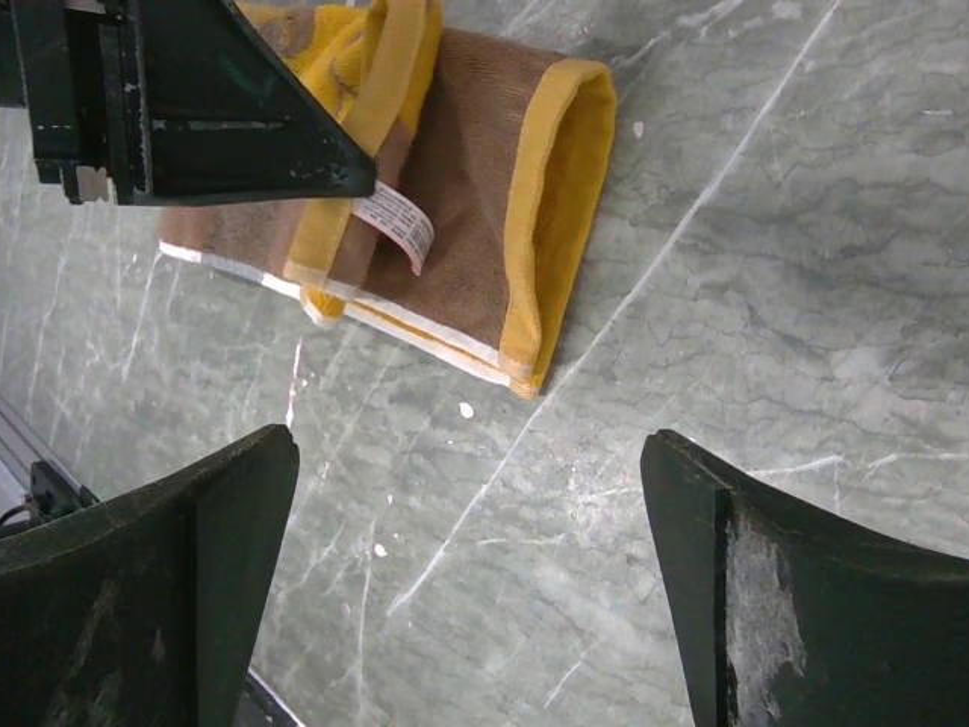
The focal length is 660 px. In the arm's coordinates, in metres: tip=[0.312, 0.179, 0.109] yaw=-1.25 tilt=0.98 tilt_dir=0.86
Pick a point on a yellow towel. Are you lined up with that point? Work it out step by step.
Yellow towel: pixel (510, 121)
Going straight down, the gripper lands at: (656, 397)
Gap right in the image ≈ -0.042 m
Gap up in the image ≈ 0.094 m
Image right, in the arm's axes = (cos(yaw), sin(yaw)) = (cos(-1.25), sin(-1.25)) = (0.315, -0.949)
Image up, in the arm's axes = (-sin(yaw), cos(yaw)) = (0.949, 0.315)
Move = gap right * image right + gap up * image up = -0.042 * (0.315, -0.949) + 0.094 * (0.949, 0.315) = (0.076, 0.069) m
Target = tip + move = (0.312, 0.179) + (0.076, 0.069) = (0.388, 0.248) m
Length of the move = sqrt(0.076^2 + 0.069^2) = 0.103 m
Lined up (within 0.02 m)? 0.103 >= 0.02, so no
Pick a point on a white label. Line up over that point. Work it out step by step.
White label: pixel (389, 212)
Going straight down, the gripper lands at: (656, 397)
Gap right in the image ≈ -0.091 m
Gap up in the image ≈ 0.067 m
Image right, in the arm's axes = (cos(yaw), sin(yaw)) = (cos(-1.25), sin(-1.25)) = (0.315, -0.949)
Image up, in the arm's axes = (-sin(yaw), cos(yaw)) = (0.949, 0.315)
Move = gap right * image right + gap up * image up = -0.091 * (0.315, -0.949) + 0.067 * (0.949, 0.315) = (0.035, 0.107) m
Target = tip + move = (0.312, 0.179) + (0.035, 0.107) = (0.347, 0.286) m
Length of the move = sqrt(0.035^2 + 0.107^2) = 0.113 m
Already lined up (within 0.02 m)? 0.113 >= 0.02, so no
